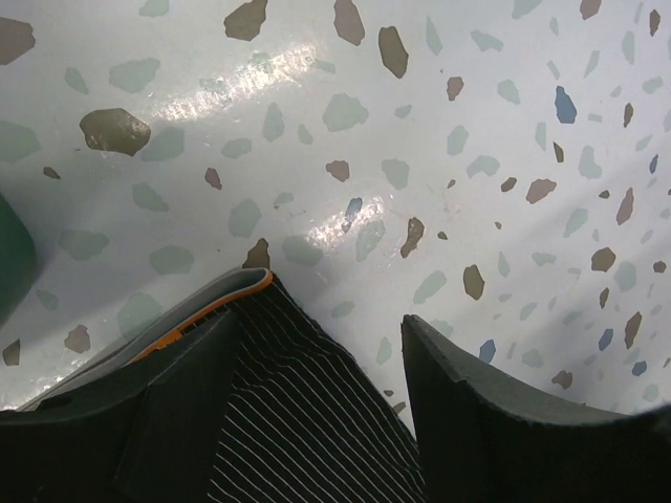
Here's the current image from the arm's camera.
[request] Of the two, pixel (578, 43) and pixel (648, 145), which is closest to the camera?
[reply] Pixel (578, 43)
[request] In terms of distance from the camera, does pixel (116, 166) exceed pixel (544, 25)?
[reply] No
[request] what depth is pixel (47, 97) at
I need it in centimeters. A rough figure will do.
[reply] About 13 centimetres
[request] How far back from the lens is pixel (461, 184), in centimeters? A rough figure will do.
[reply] About 20 centimetres
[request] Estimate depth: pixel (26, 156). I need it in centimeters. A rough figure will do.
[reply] About 13 centimetres
